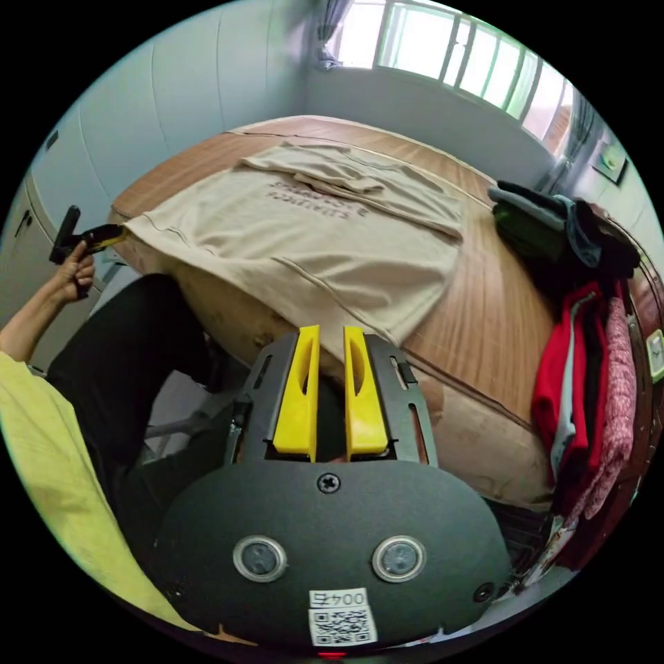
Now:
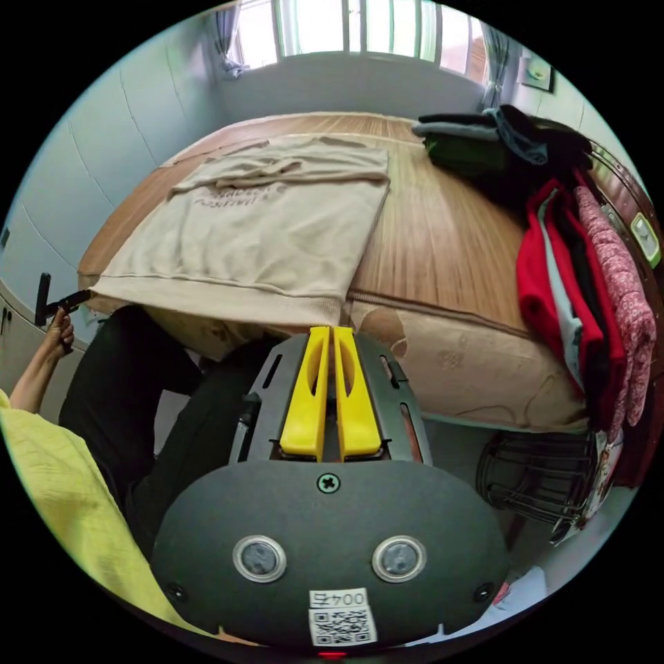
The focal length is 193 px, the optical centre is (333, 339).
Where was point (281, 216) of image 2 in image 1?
[358, 244]
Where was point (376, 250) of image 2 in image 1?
[440, 317]
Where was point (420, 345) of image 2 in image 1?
[452, 420]
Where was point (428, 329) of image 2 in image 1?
[462, 408]
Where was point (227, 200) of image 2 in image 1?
[302, 200]
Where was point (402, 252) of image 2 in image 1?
[459, 326]
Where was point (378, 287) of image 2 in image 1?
[434, 358]
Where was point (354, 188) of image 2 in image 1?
[430, 238]
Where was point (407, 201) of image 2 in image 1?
[472, 270]
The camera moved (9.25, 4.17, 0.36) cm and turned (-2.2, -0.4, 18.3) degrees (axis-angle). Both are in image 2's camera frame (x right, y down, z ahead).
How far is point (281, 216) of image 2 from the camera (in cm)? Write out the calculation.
In image 1: (358, 244)
Lens distortion: too large to triangulate
Depth ≈ 33.3 cm
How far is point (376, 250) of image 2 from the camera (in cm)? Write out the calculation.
In image 1: (440, 317)
Lens distortion: too large to triangulate
Depth ≈ 29.9 cm
